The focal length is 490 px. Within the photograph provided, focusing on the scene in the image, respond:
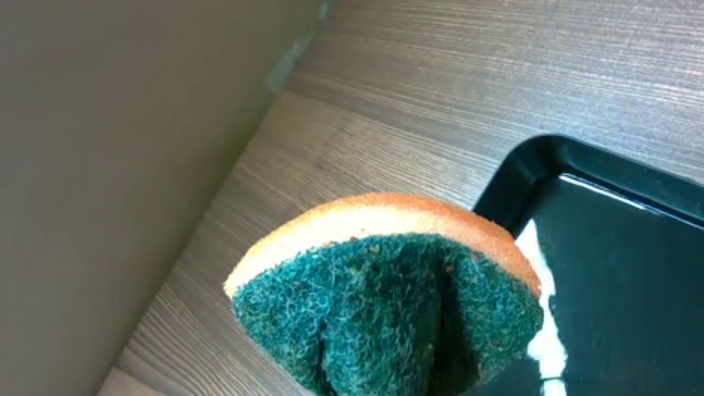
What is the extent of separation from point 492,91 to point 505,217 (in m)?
0.10

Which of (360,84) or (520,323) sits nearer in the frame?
(520,323)

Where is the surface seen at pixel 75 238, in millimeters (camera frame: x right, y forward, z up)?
(-233, 426, -35)

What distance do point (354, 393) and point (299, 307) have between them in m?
0.02

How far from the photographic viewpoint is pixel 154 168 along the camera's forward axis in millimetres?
447

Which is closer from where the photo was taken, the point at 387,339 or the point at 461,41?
the point at 387,339

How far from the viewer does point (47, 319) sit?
0.43 metres

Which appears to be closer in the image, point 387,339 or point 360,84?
point 387,339

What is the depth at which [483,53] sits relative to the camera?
36.3 cm

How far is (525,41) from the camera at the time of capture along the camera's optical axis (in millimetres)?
346

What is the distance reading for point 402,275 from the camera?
66 millimetres

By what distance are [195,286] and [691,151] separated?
0.40m

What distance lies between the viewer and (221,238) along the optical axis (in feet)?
1.48

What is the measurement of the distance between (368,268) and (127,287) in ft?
1.51

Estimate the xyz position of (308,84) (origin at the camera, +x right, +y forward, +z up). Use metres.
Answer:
(-0.040, 0.465, 0.106)

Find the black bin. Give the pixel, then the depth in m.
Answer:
(688, 342), 0.215 m

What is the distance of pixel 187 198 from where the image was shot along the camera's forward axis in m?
0.47

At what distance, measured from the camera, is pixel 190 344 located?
42.4 centimetres
